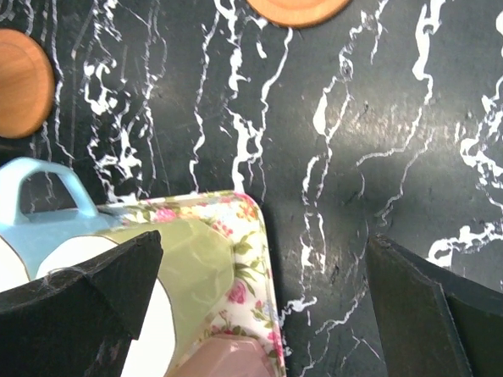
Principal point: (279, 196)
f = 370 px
Q: How would the fingertips need to move, in millimeters along the camera axes x right, y down, z forward, to reach the blue cup? Give x, y, z.
A: (-134, 3, 62)
